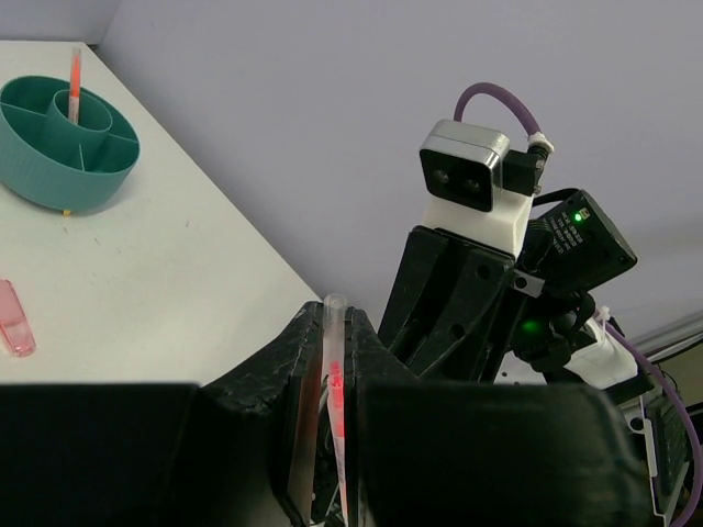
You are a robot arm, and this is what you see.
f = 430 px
For the surface at 289,32 and the round teal plastic organiser cup near 66,165, how much farther from the camera is the first? In meters, please. A rough figure will do. Digits only. 0.17
For the surface at 293,286 and the pink pen near 75,82, how much farther from the camera is the first? In meters, please. A rough figure will do. Digits only. 0.30
For the surface at 204,174 and the surface at 398,47, how much farther from the camera is the first? In meters, please. A rough figure will do. Digits only. 0.14
For the surface at 197,334 and the surface at 125,448, how much farther from the camera is the first? In meters, please. A rough figure will do. Digits only. 0.55
